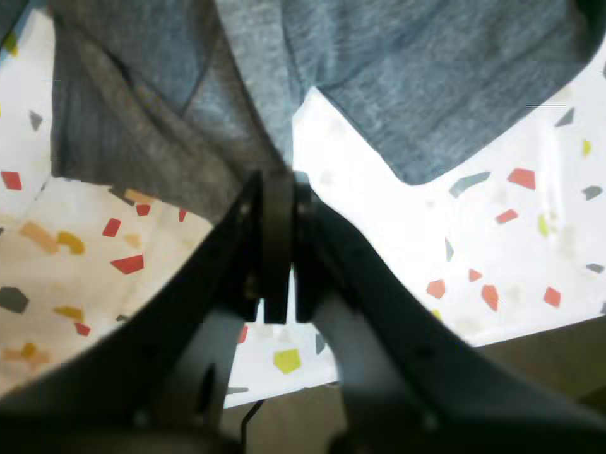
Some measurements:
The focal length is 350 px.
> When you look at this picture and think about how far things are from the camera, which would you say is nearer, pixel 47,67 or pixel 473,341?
pixel 47,67
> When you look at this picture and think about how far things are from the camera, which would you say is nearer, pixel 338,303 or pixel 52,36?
pixel 338,303
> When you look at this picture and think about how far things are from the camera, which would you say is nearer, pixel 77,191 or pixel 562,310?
pixel 77,191
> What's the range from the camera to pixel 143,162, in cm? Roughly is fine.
13 cm
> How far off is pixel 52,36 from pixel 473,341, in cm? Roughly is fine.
23 cm
